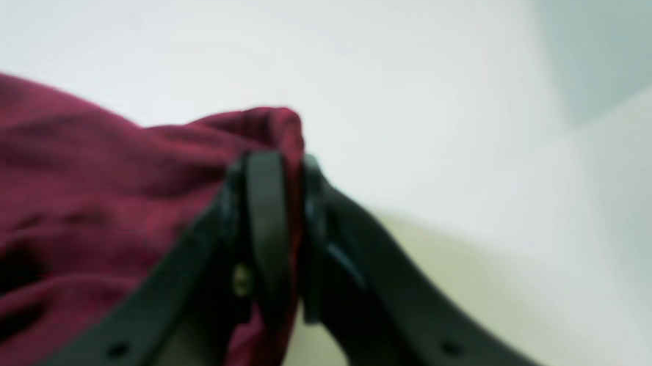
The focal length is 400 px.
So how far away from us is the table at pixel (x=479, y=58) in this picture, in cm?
22.1 cm.
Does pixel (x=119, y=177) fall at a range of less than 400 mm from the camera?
Yes.
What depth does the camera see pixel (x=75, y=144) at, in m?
0.184 m.
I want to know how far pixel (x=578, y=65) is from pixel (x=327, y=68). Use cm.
12.6 cm.
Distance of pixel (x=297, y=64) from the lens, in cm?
22.3 cm.
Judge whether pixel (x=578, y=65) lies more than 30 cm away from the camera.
No.
